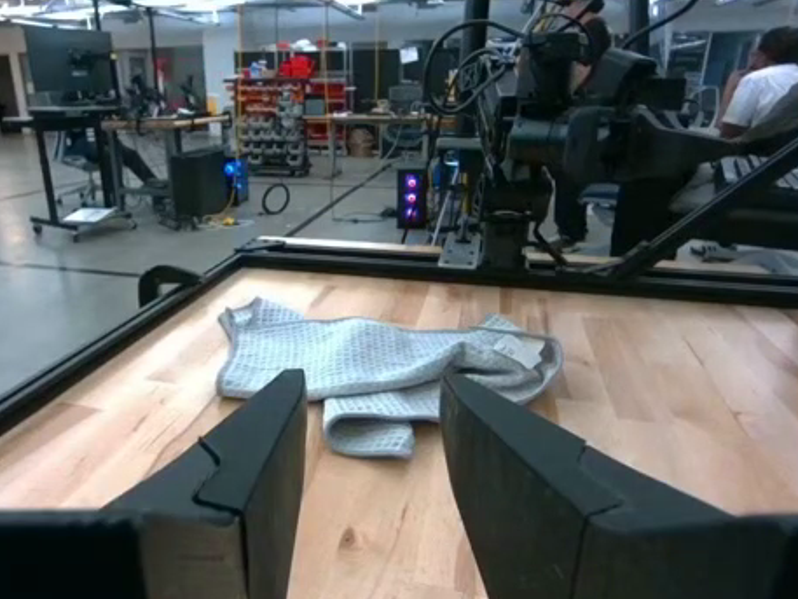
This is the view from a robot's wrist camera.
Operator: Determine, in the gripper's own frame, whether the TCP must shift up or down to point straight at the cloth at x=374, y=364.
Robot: Down.
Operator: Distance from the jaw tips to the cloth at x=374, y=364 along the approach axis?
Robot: Around 33.3 cm.
